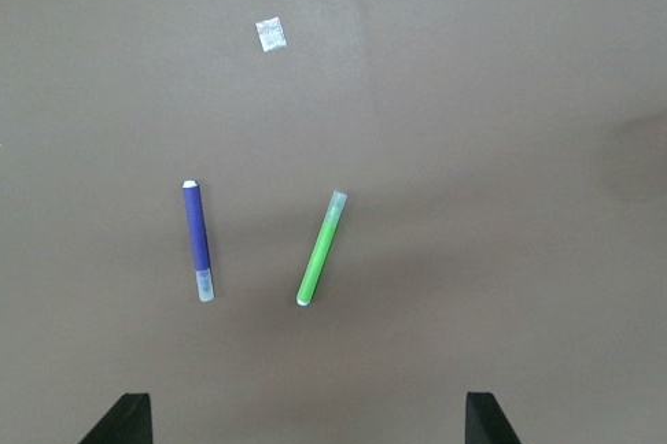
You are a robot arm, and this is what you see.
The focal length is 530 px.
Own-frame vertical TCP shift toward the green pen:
Up
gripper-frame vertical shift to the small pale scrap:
8.0 inches up
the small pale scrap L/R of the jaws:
Left
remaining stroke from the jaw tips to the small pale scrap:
15.4 inches
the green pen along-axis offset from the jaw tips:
16.1 inches
